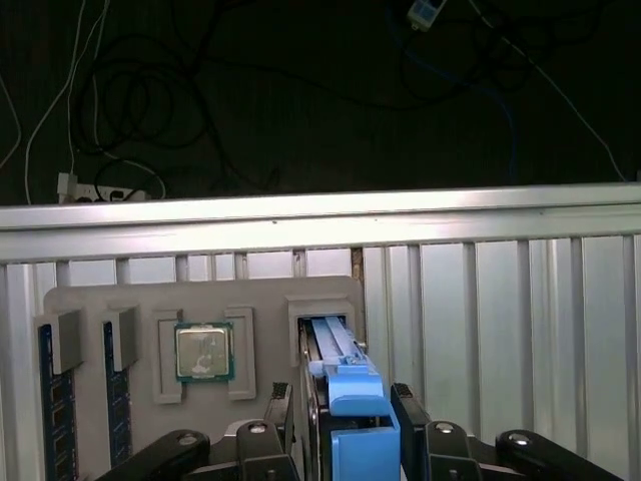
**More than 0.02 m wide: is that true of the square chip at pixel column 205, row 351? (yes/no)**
yes

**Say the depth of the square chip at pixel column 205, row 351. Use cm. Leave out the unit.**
24.9

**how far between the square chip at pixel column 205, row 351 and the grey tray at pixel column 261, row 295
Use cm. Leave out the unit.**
5.0

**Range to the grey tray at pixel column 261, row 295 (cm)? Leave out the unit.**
26.3

